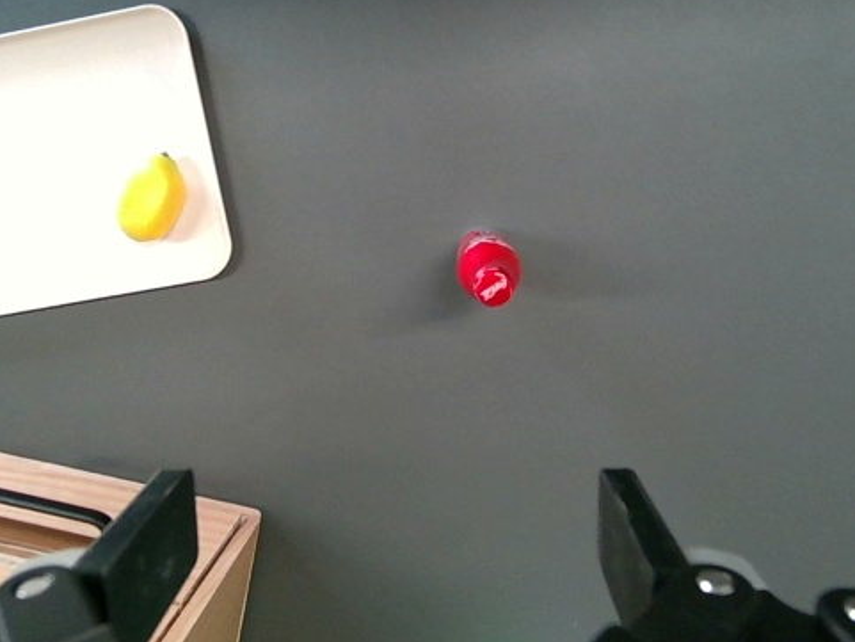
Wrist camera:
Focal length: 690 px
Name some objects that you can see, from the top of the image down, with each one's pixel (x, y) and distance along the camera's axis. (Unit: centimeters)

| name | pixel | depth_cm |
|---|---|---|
| yellow pear | [153, 198] | 63.5 |
| red bottle | [487, 265] | 53.0 |

